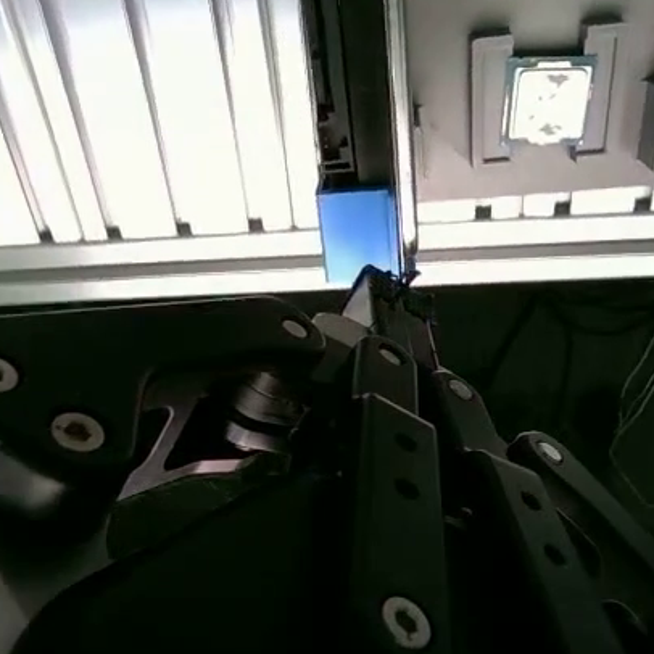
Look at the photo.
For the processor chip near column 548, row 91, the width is 3.6 centimeters.
